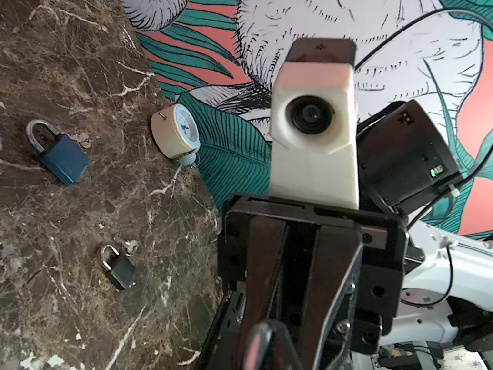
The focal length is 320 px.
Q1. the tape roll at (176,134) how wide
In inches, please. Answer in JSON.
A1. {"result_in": 3.1}

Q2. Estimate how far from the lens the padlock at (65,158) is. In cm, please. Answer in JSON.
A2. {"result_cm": 35.4}

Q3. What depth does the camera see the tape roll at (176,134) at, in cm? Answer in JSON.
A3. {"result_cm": 55.5}

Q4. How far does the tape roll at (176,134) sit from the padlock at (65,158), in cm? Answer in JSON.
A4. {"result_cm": 21.9}

